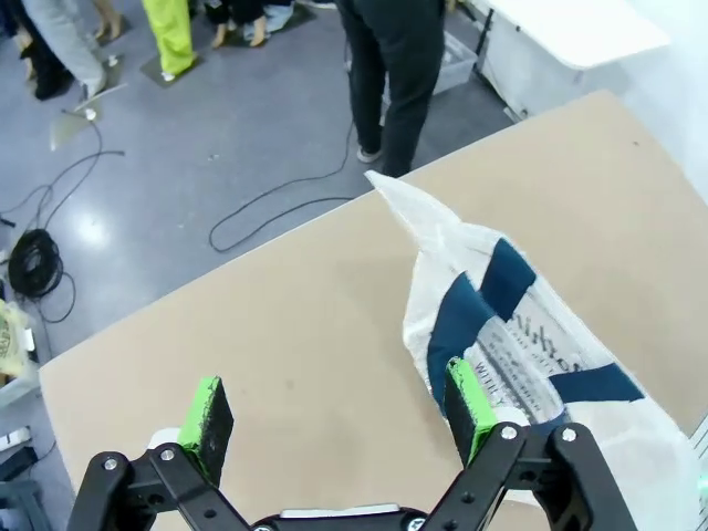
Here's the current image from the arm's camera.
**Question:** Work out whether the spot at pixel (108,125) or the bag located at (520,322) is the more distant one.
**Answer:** The spot at pixel (108,125).

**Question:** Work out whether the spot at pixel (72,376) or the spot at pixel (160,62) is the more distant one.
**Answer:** The spot at pixel (160,62).

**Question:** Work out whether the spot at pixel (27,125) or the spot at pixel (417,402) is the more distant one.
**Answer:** The spot at pixel (27,125).

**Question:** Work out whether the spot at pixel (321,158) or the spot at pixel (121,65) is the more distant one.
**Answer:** The spot at pixel (121,65).

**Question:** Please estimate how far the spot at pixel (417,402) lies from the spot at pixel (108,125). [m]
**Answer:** 2.19 metres.

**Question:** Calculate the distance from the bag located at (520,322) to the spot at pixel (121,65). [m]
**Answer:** 2.71 metres.

